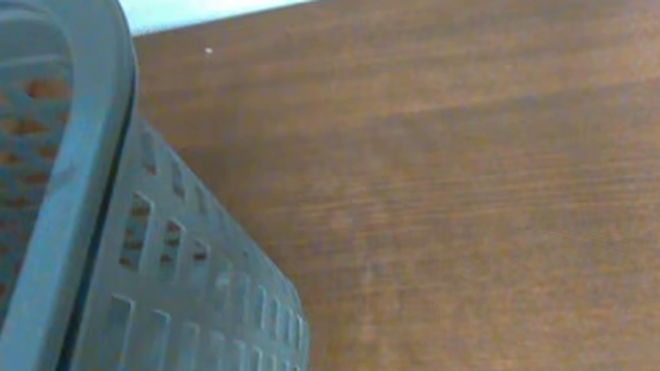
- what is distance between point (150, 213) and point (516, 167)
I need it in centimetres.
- 29.4 cm
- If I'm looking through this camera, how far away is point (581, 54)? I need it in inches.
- 17.4 in
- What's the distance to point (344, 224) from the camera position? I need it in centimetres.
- 45.5 cm
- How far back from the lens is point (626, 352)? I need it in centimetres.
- 33.6 cm
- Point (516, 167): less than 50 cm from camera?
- Yes
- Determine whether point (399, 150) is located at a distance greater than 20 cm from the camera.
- Yes
